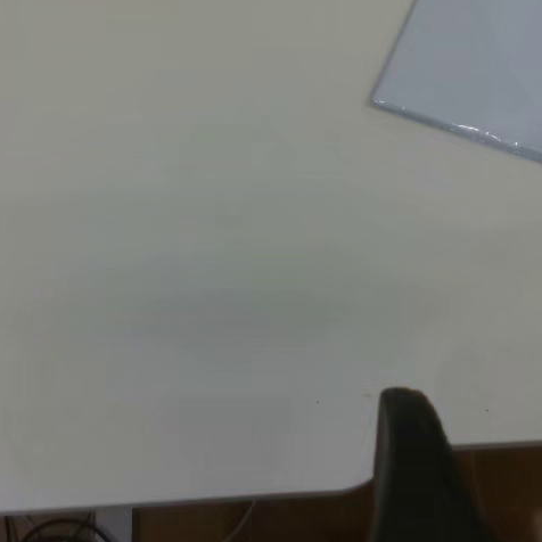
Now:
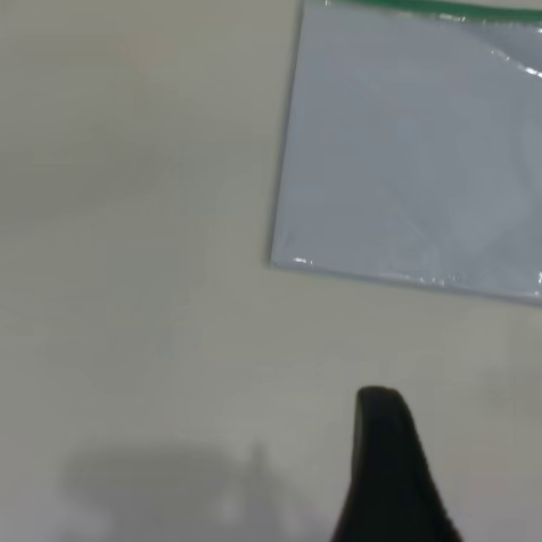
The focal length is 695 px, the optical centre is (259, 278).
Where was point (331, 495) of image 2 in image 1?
[380, 274]
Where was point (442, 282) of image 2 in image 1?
[517, 143]
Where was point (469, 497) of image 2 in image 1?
[505, 306]
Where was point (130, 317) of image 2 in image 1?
[247, 111]
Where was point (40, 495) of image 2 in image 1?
[145, 212]
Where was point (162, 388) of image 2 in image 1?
[259, 165]
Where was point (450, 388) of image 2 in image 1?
[506, 221]
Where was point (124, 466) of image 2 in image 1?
[215, 210]
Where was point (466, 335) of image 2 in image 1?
[530, 186]
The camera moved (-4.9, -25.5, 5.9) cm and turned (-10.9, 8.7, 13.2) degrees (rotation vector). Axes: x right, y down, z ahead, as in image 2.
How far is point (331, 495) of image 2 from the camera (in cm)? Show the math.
Same point in image 1: (380, 274)
Lens distortion: small
Without the rotation = (380, 274) rotated by (10.9, -8.7, -13.2) degrees = (256, 126)
Disparity in y = 126 - 495 = -369 px
Pixels from centre = 126 - 278 = -152 px
Depth = (focal length * move down - pixels from centre * move ahead) / disparity = (695 * (-25.5) - (-152) * 5.9) / (-369) = (-17722.5 - (-896.8)) / (-369) = -16825.7 / (-369) = 45.6 cm
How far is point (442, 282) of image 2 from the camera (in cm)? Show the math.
Same point in image 1: (517, 143)
Lens distortion: small
Without the rotation = (517, 143) rotated by (10.9, -8.7, -13.2) degrees = (362, -38)
Disparity in y = -38 - 282 = -320 px
Pixels from centre = -38 - 278 = -316 px
Depth = (focal length * move down - pixels from centre * move ahead) / disparity = (695 * (-25.5) - (-316) * 5.9) / (-320) = (-17722.5 - (-1864.4)) / (-320) = -15858.1 / (-320) = 49.6 cm
